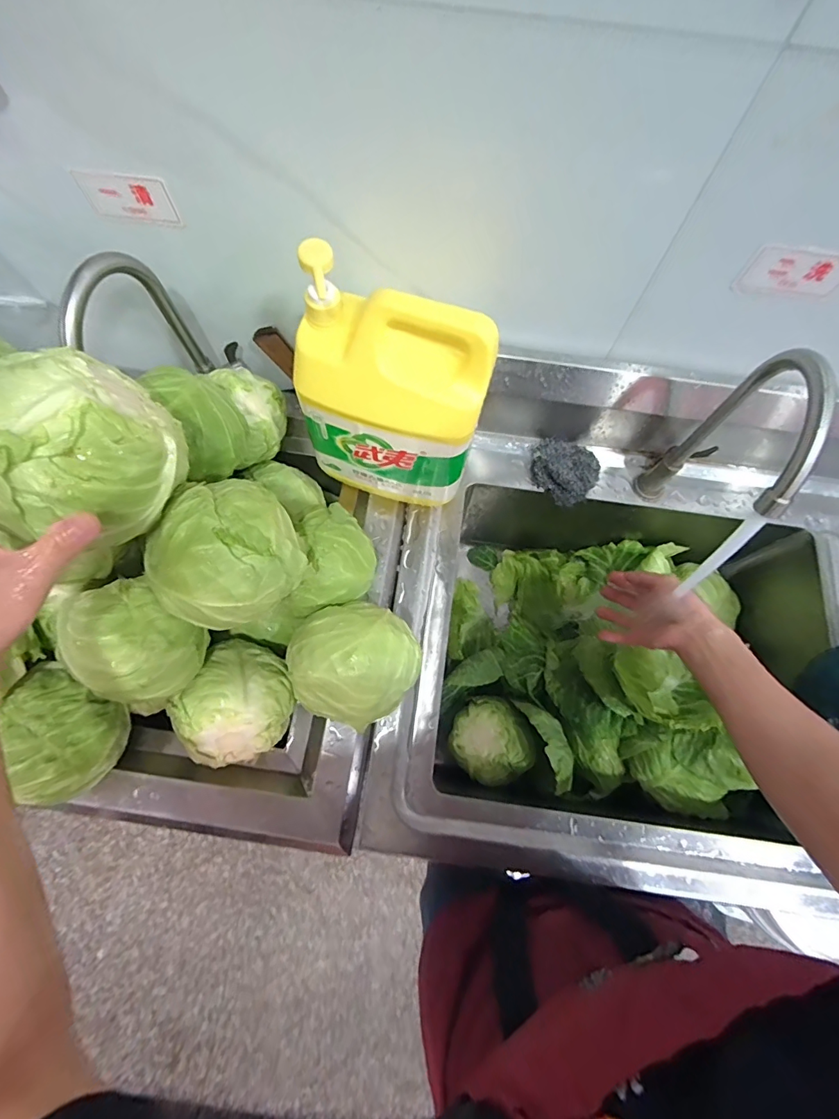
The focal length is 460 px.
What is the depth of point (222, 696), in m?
0.47
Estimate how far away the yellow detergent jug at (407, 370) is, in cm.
52.2
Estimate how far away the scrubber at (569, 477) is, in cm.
66.8
